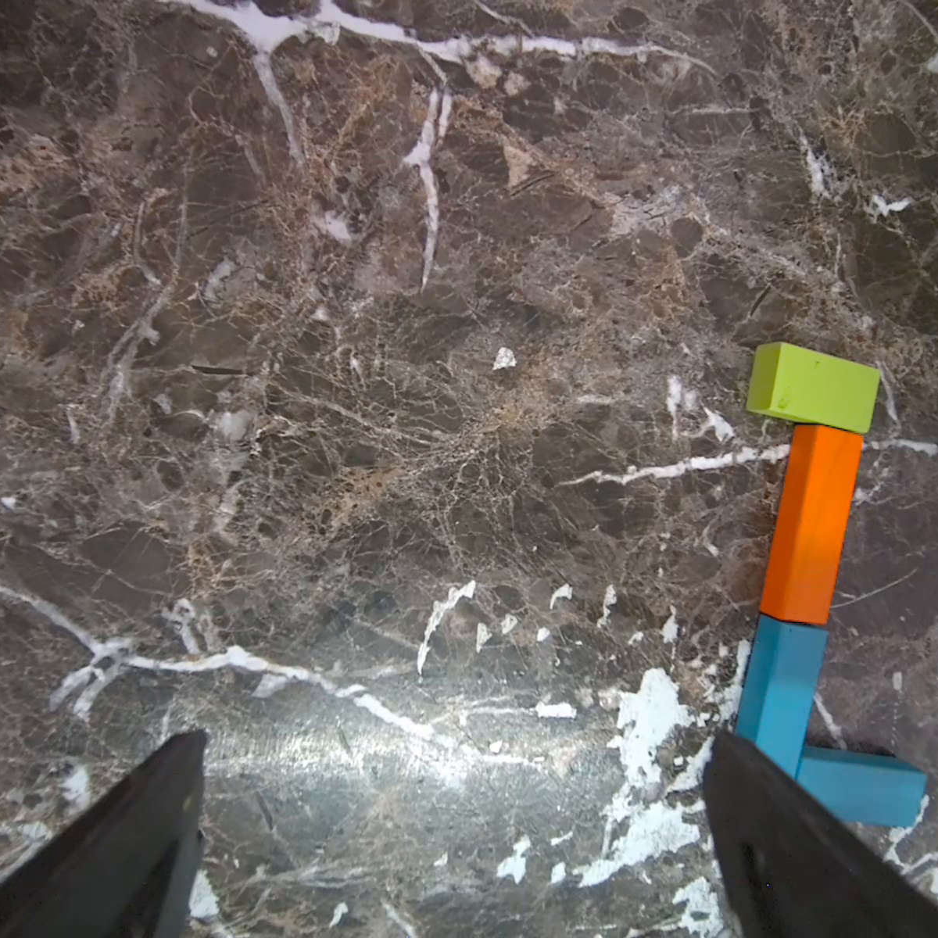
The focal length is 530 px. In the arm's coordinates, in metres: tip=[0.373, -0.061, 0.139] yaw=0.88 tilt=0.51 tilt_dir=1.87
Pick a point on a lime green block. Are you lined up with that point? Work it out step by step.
Lime green block: at (809, 385)
Spot straight below the gripper: (368, 585)
Offset right in the image ~ 0.204 m
Offset up in the image ~ 0.079 m
Image right, in the arm's axes = (cos(yaw), sin(yaw)) = (cos(0.88), sin(0.88)) = (0.637, 0.771)
Image up, in the arm's axes = (-sin(yaw), cos(yaw)) = (-0.771, 0.637)
Move = offset right * image right + offset up * image up = 0.204 * (0.637, 0.771) + 0.079 * (-0.771, 0.637) = (0.069, 0.208) m
Goal = tip + move = (0.373, -0.061) + (0.069, 0.208) = (0.442, 0.147) m
Distance to move = sqrt(0.069**2 + 0.208**2) = 0.219 m
Lined up (within 0.02 m)? 0.219 >= 0.02, so no
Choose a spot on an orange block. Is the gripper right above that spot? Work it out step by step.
Orange block: at (825, 451)
Spot straight below the gripper: (368, 585)
Offset right in the image ~ 0.215 m
Offset up in the image ~ 0.051 m
Image right, in the arm's axes = (cos(yaw), sin(yaw)) = (cos(0.88), sin(0.88)) = (0.637, 0.771)
Image up, in the arm's axes = (-sin(yaw), cos(yaw)) = (-0.771, 0.637)
Move = offset right * image right + offset up * image up = 0.215 * (0.637, 0.771) + 0.051 * (-0.771, 0.637) = (0.098, 0.198) m
Goal = tip + move = (0.373, -0.061) + (0.098, 0.198) = (0.471, 0.137) m
Distance to move = sqrt(0.098**2 + 0.198**2) = 0.221 m
Lined up (within 0.02 m)? 0.221 >= 0.02, so no
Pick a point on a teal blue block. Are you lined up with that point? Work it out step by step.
Teal blue block: at (788, 653)
Spot straight below the gripper: (368, 585)
Offset right in the image ~ 0.201 m
Offset up in the image ~ -0.042 m
Image right, in the arm's axes = (cos(yaw), sin(yaw)) = (cos(0.88), sin(0.88)) = (0.637, 0.771)
Image up, in the arm's axes = (-sin(yaw), cos(yaw)) = (-0.771, 0.637)
Move = offset right * image right + offset up * image up = 0.201 * (0.637, 0.771) + (-0.042) * (-0.771, 0.637) = (0.160, 0.128) m
Goal = tip + move = (0.373, -0.061) + (0.160, 0.128) = (0.533, 0.067) m
Distance to move = sqrt(0.160**2 + 0.128**2) = 0.205 m
Lined up (within 0.02 m)? 0.205 >= 0.02, so no
